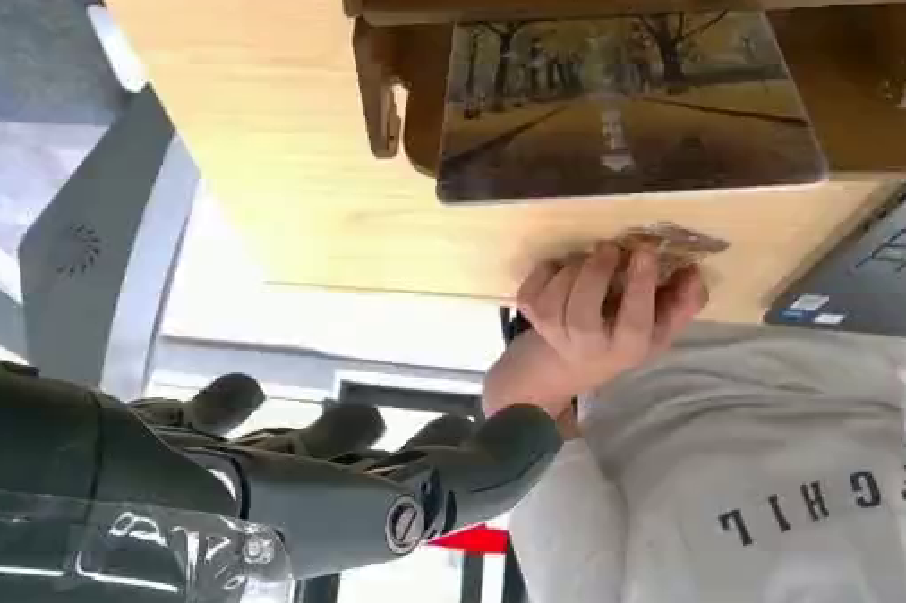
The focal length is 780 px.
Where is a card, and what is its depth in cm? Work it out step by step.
Position in the image: (625, 102)
Endpoints: (443, 114), (799, 94)
Apparent size = sqrt((799 - 443)**2 + (114 - 94)**2) = 357 px
Actual size ~ 5.4 cm
Depth = focal length * actual size / apparent size = 780 * 5.4 / 357 = 11.8 cm
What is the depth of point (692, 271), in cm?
50.1
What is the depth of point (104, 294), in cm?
128.6
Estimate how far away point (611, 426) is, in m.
0.81
